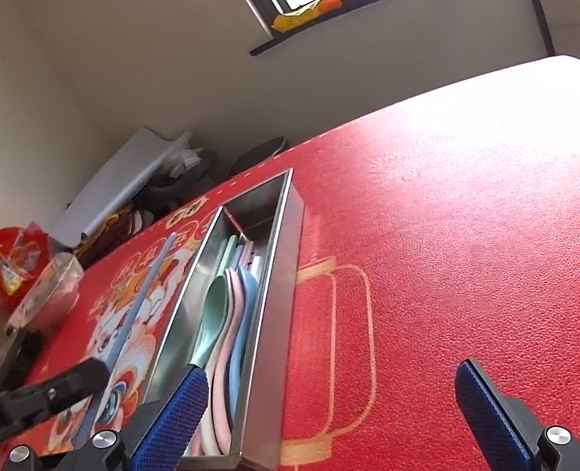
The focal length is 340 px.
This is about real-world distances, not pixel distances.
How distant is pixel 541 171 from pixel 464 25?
3.508ft

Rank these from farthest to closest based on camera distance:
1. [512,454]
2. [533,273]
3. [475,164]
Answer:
[475,164] → [533,273] → [512,454]

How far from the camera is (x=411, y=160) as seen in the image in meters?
0.32

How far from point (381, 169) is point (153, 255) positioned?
0.38 m

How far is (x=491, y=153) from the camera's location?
10.26 inches

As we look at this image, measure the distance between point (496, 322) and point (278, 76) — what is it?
117.6 centimetres

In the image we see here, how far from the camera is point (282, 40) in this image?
105.5 centimetres

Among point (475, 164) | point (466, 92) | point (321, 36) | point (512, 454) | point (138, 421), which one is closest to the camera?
point (512, 454)

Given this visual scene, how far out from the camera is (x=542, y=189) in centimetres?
19.6

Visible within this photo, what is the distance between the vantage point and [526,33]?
0.86m

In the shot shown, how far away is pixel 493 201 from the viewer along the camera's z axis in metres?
0.21

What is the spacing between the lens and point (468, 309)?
0.16m

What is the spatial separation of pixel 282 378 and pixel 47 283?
2.401 ft

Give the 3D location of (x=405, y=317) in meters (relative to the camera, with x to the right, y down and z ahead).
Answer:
(0.066, 0.046, 0.183)

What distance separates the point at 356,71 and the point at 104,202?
0.97m

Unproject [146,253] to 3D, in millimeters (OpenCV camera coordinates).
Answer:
(-248, 25, 551)

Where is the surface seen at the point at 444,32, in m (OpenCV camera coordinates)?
(0.505, -0.733, 0.946)

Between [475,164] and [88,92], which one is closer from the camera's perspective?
[475,164]

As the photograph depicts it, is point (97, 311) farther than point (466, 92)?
Yes

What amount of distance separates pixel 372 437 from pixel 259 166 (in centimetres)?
48.0

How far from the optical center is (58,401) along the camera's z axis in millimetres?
130

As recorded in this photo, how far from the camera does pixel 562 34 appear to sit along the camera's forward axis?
2.644 ft

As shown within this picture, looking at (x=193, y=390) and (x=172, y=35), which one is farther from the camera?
(x=172, y=35)
